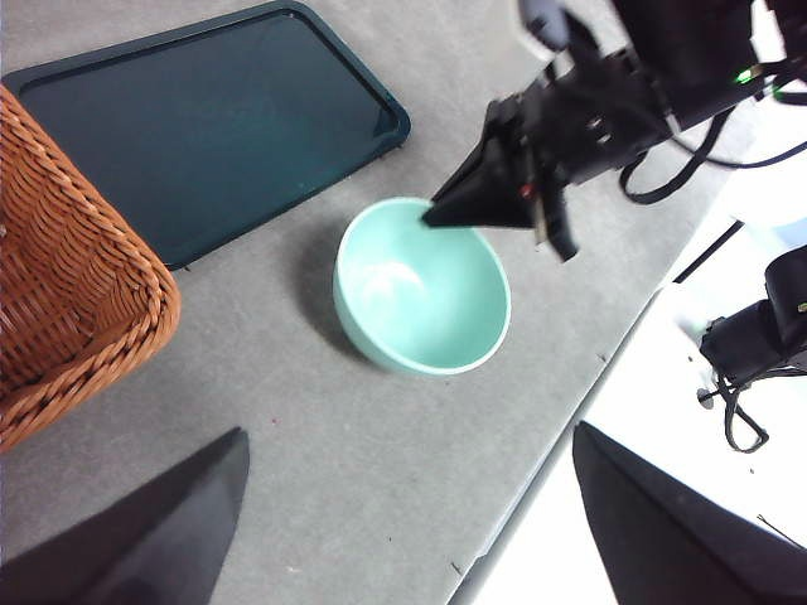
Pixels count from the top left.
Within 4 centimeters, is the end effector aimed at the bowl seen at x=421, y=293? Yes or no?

No

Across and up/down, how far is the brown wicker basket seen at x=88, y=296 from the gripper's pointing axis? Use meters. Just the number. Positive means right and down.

[-0.172, 0.032]

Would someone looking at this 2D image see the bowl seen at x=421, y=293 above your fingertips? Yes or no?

Yes

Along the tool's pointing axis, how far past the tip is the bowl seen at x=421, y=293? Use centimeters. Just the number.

29.0

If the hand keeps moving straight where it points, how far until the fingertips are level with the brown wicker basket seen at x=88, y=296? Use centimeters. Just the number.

18.1

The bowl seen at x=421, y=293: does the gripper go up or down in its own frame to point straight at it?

down

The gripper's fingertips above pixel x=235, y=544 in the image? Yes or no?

Yes

